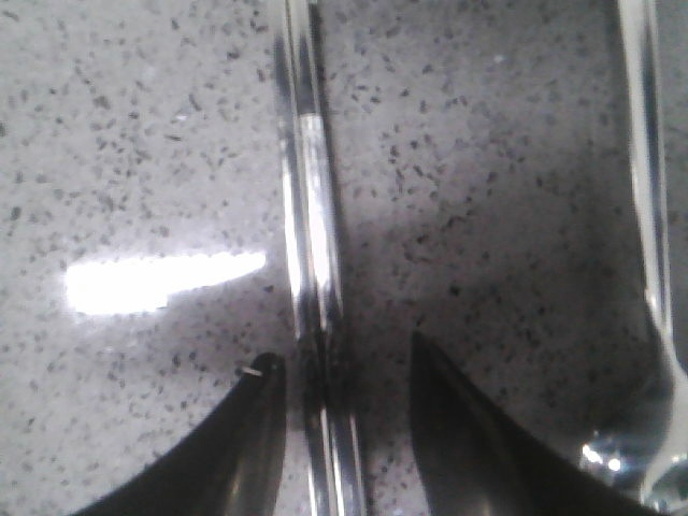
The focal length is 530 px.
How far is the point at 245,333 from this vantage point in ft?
0.420

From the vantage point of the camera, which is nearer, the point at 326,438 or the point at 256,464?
the point at 256,464

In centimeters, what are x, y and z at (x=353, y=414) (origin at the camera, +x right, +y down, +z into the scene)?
(0.3, 4.1, 13.0)

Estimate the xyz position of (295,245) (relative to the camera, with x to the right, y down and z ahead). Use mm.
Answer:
(-11, 0, 123)

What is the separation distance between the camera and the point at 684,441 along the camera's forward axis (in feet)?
0.416

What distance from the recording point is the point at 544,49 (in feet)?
0.373

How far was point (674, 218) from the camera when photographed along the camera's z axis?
119 millimetres

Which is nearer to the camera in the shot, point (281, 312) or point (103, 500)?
point (103, 500)

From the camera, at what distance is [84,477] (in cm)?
13.7

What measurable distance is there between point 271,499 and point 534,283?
0.240 ft

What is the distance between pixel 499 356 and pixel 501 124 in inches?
2.12

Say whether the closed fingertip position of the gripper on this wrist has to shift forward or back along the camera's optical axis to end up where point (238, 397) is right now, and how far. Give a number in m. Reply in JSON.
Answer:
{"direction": "back", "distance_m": 0.024}

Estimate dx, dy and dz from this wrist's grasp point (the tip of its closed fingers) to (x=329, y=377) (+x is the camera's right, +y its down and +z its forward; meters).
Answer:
(-0.006, 0.000, 0.012)

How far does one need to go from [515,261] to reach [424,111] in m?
0.040

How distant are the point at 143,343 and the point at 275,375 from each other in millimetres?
45

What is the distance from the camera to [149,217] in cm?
12.4

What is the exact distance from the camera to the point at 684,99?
114 millimetres

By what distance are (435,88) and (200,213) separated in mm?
60

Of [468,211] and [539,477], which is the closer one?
[539,477]

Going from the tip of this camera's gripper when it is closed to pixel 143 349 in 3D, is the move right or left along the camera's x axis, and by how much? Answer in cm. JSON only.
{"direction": "left", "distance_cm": 5.1}

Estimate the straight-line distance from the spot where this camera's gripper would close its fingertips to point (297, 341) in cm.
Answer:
1.9

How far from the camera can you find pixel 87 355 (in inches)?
5.15

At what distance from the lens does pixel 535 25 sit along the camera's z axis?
113 millimetres

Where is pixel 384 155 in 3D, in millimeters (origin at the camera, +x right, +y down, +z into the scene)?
(10, -20, 119)
